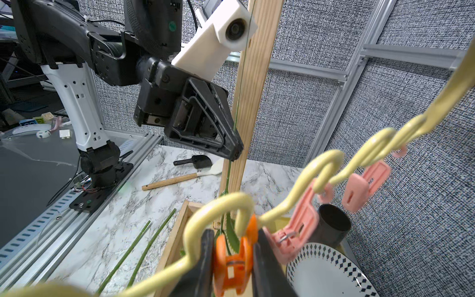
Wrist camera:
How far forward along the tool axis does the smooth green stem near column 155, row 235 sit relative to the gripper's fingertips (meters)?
Close to 0.227 m.
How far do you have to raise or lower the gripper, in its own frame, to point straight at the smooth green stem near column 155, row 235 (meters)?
Go 0.308 m down.
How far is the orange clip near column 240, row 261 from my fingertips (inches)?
It measures 0.7 in.
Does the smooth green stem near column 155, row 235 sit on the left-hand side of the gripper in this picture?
Yes.
